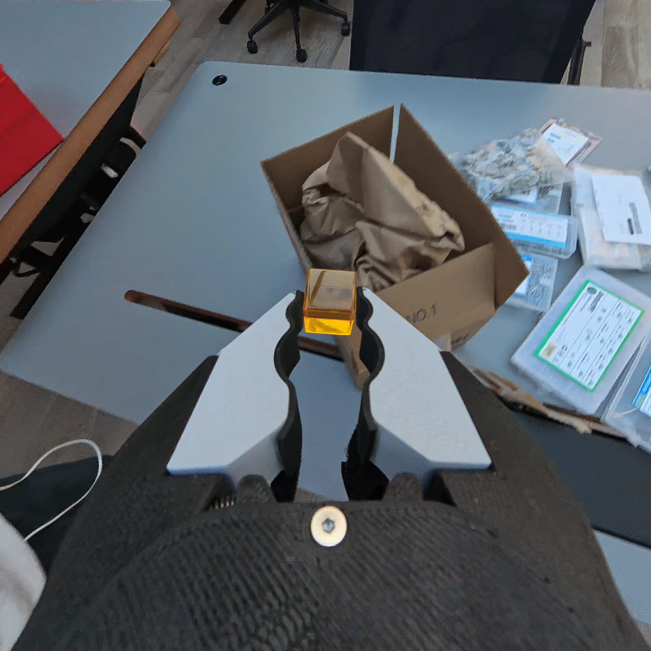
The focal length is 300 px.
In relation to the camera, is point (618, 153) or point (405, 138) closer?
point (405, 138)

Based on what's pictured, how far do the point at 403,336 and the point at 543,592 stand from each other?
68mm

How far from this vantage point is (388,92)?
57.3 cm

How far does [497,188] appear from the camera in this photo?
1.360 feet

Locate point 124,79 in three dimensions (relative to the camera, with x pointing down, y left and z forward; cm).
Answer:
(-45.3, 36.8, 55.0)

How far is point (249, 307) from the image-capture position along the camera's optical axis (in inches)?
17.91

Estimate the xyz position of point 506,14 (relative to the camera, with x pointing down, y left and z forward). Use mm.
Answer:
(-598, -350, 547)

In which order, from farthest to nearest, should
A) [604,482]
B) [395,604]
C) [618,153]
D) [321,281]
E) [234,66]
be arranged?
[234,66], [618,153], [604,482], [321,281], [395,604]

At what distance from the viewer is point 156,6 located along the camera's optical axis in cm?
60.1

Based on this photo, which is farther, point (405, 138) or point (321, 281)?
point (405, 138)

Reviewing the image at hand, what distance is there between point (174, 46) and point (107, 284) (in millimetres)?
2646

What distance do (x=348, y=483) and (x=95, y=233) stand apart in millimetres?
603

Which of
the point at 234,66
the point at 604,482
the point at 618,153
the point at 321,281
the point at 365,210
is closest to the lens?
the point at 321,281

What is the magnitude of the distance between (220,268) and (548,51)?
765 mm

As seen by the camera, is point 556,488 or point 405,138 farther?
point 405,138

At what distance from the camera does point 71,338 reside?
481 millimetres

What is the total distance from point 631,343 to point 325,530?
465mm

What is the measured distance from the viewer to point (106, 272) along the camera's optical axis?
518 mm

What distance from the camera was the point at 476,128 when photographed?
509 mm

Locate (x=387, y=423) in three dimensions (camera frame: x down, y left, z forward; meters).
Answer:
(0.024, -0.015, 0.072)

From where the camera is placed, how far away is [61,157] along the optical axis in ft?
1.61

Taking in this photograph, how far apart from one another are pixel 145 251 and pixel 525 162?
24.48 inches

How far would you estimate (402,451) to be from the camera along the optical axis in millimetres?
67
